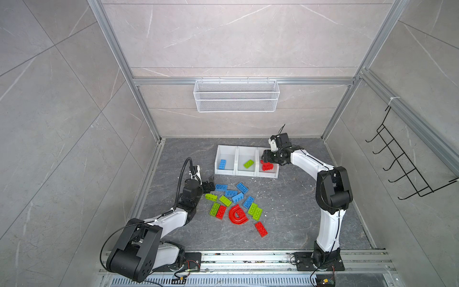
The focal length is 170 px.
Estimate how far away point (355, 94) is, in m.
0.976
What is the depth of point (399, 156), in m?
0.690
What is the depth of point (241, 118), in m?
1.160
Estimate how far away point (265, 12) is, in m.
0.716
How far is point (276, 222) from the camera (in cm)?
86.2
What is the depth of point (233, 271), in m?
0.736
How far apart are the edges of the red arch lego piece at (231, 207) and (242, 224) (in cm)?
9.9
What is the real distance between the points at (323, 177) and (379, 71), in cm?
67.1
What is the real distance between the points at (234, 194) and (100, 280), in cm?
67.0
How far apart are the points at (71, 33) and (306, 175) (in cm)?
122.2
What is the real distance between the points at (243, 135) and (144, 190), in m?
0.730
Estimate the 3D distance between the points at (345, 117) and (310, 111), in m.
0.206
